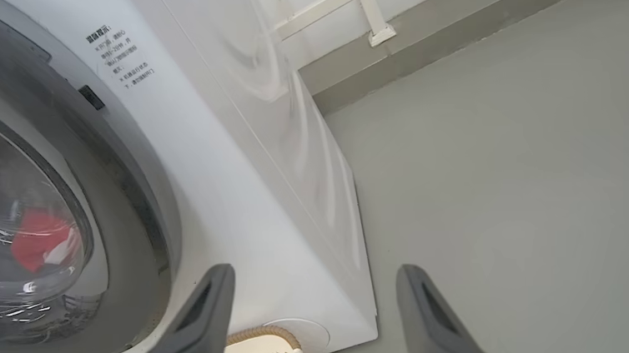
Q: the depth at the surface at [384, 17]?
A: around 1259 mm
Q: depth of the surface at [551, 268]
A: around 539 mm
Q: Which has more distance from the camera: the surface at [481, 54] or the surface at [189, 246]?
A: the surface at [481, 54]
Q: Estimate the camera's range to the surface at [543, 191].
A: around 635 mm
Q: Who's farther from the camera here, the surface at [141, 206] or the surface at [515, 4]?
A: the surface at [515, 4]
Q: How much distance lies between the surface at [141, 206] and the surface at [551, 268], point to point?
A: around 509 mm
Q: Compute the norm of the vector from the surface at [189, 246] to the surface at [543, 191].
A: around 527 mm
